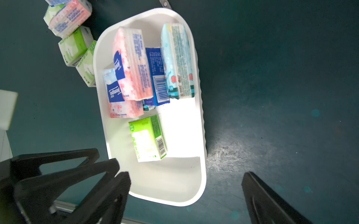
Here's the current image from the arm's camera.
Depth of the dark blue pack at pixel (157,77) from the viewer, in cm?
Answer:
Around 17.8 centimetres.
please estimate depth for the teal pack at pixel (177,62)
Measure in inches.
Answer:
Around 5.4 inches.
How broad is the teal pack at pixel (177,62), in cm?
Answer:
Around 3.2 centimetres.
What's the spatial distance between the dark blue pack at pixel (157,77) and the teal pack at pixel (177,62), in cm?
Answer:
Around 5.0 centimetres.
